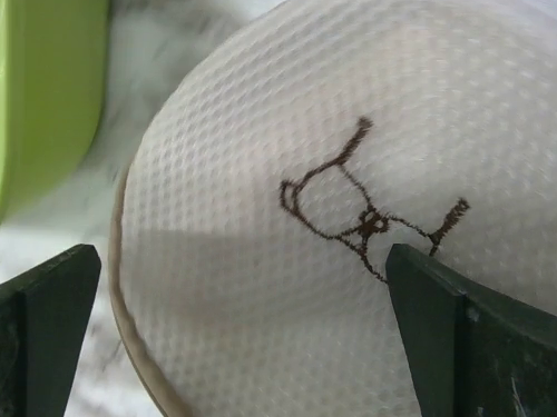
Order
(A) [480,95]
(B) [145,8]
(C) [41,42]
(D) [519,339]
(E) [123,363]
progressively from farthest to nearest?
(E) [123,363]
(B) [145,8]
(C) [41,42]
(A) [480,95]
(D) [519,339]

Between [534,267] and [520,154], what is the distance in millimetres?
31

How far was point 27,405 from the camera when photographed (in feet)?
0.34

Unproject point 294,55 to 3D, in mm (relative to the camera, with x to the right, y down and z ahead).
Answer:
(5, -44, 137)

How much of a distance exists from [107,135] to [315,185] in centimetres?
12.8

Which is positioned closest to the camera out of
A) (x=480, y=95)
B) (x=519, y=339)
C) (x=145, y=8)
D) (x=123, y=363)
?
(x=519, y=339)

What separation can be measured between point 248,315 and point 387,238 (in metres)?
0.05

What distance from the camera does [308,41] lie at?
13.5cm

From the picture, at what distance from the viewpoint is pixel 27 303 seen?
10.2 centimetres

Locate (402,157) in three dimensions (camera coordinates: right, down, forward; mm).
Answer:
(35, -14, 137)

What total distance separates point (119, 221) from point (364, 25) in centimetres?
9.8

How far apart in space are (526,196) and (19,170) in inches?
6.00

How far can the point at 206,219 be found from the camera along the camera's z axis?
152mm

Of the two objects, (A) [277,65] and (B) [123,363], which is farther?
(B) [123,363]

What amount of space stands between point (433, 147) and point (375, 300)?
0.05 metres

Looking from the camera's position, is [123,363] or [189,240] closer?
[189,240]

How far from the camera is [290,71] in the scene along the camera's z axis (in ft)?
0.45

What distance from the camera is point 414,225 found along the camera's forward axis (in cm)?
14.0

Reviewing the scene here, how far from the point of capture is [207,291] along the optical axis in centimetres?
15.7

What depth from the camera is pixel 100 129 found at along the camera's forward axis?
0.23 meters

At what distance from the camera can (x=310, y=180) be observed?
144mm

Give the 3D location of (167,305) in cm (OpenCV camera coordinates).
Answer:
(-3.7, 3.2, 16.0)
